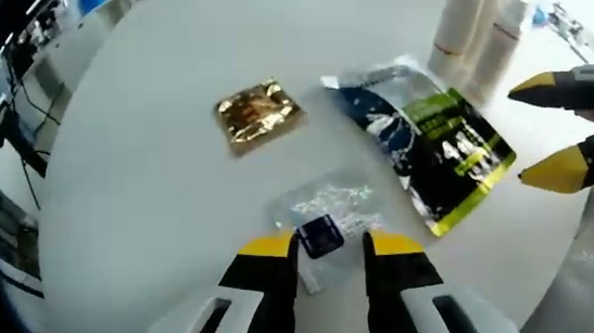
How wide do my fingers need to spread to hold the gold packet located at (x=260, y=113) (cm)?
around 6.1 cm
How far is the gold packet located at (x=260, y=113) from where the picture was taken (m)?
around 0.184 m
